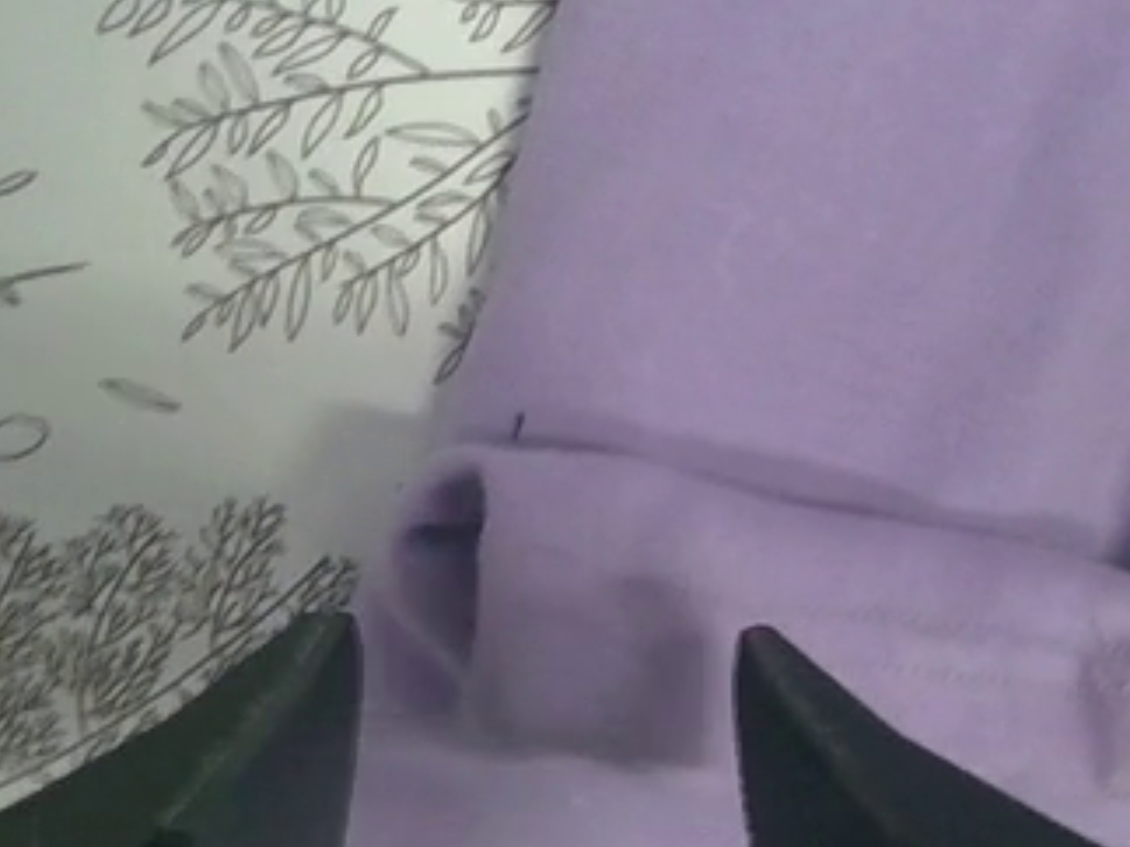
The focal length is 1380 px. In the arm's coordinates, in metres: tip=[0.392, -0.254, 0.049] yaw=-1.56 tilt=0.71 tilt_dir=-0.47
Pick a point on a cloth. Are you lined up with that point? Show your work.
Cloth: pixel (1100, 274)
Spot straight below the gripper: (507, 628)
Offset right in the image ≈ 0.091 m
Offset up in the image ≈ 0.036 m
Image right, in the arm's axes = (cos(yaw), sin(yaw)) = (cos(-1.56), sin(-1.56)) = (0.011, -1.000)
Image up, in the arm's axes = (-sin(yaw), cos(yaw)) = (1.000, 0.011)
Move = offset right · image right + offset up · image up = 0.091 · (0.011, -1.000) + 0.036 · (1.000, 0.011) = (0.037, -0.091) m
Goal = tip + move = (0.392, -0.254) + (0.037, -0.091) = (0.429, -0.345) m
Length of the move = √(0.037² + (-0.091)²) = 0.098 m
Lined up (within 0.02 m)? 0.098 ≥ 0.02, so no
